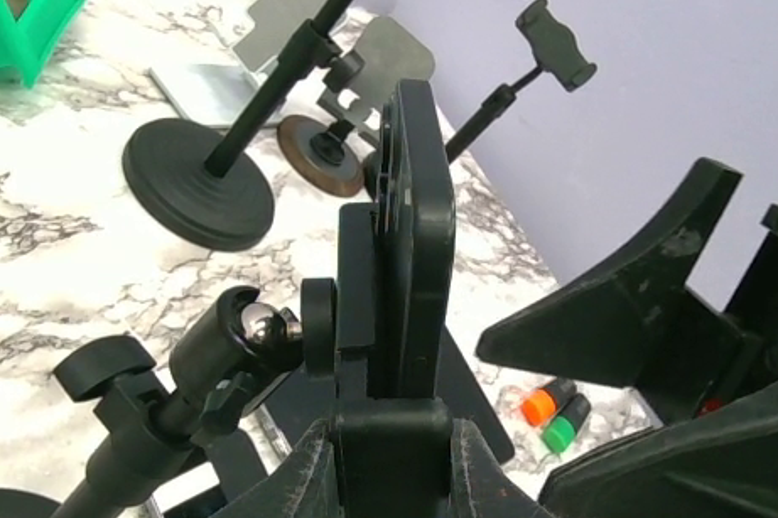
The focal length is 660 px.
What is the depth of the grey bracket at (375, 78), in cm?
56.2
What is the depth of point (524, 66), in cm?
83.8
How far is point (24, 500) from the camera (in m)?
0.286
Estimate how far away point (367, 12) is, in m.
0.896
